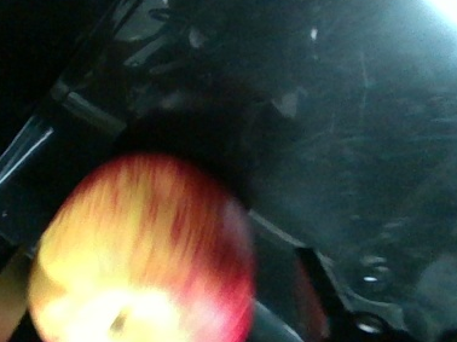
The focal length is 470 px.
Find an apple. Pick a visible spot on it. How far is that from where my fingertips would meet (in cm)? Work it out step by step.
Where the fingertips would meet: pixel (159, 280), depth ≈ 16.4 cm
Apple: pixel (143, 276), depth ≈ 12.9 cm
Forward = object depth - fingertip depth = 12.9 - 16.4 = -3.5 cm
Right of the fingertips ≈ -0.2 cm
Down from the fingertips ≈ -1.5 cm
Distance = √(forward² + right² + down²) = √((-3.5)² + (-0.2)² + (-1.5)²) = 3.8 cm
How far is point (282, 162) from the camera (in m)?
0.18
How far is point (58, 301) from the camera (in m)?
0.14
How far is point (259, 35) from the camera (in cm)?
16.5
